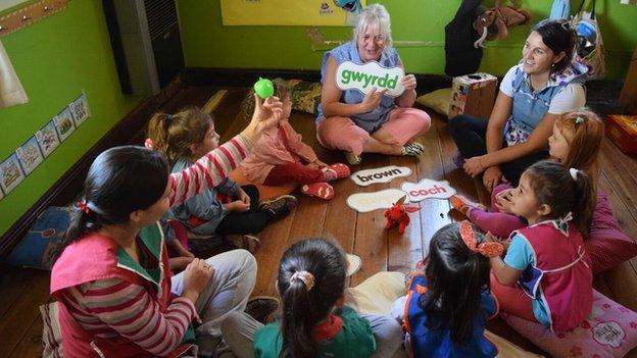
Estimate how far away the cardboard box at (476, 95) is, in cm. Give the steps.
Endpoints: (451, 95), (497, 95)
Actual size: about 25.4 cm
Size in the image = 497 - 451 = 46 px
Focal length: about 500 px
Distance = focal length * actual size / size in the image = 500 * 25.4 / 46 = 276.1 cm
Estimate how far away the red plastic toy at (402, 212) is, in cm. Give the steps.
Endpoints: (406, 196), (385, 228)
Actual size: about 15.8 cm
Size in the image = sqrt((406 - 385)^2 + (228 - 196)^2) = 38 px
Distance = focal length * actual size / size in the image = 500 * 15.8 / 38 = 207.9 cm
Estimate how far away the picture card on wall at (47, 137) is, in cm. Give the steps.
Endpoints: (51, 120), (45, 157)
Actual size: about 15.9 cm
Size in the image = sqrt((51 - 45)^2 + (157 - 120)^2) = 37 px
Distance = focal length * actual size / size in the image = 500 * 15.9 / 37 = 214.9 cm
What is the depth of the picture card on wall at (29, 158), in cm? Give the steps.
Endpoints: (33, 135), (26, 176)
Actual size: about 16.3 cm
Size in the image = sqrt((33 - 26)^2 + (176 - 135)^2) = 42 px
Distance = focal length * actual size / size in the image = 500 * 16.3 / 42 = 194.0 cm
